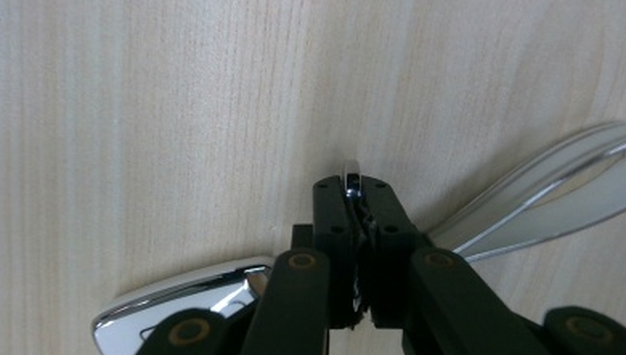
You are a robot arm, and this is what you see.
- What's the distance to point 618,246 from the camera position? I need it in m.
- 0.120 m
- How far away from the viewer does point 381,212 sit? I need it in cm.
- 8.0 cm
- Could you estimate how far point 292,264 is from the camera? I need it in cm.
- 6.8 cm
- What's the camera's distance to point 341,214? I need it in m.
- 0.079 m
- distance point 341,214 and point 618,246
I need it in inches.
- 4.4 in
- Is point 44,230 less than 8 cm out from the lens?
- No
